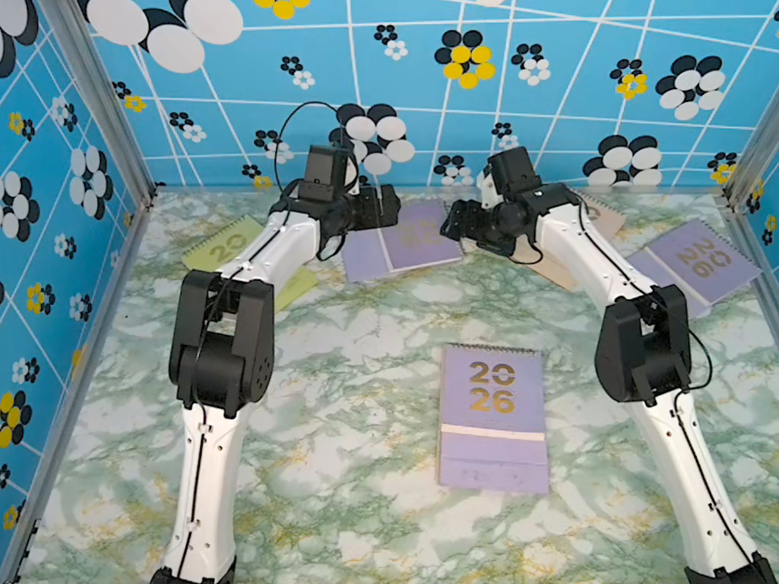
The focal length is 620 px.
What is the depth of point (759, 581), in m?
0.657
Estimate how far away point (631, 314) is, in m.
0.681
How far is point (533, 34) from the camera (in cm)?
101.6
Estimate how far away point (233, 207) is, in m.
1.209
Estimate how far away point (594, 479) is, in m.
0.876
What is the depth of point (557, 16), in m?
0.987
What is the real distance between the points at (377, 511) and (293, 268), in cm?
36.5
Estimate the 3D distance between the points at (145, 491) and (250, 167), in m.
0.622
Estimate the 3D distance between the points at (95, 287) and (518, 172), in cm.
77.1
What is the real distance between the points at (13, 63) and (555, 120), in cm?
88.1
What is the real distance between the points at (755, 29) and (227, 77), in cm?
88.0
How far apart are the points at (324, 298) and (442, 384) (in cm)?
26.3
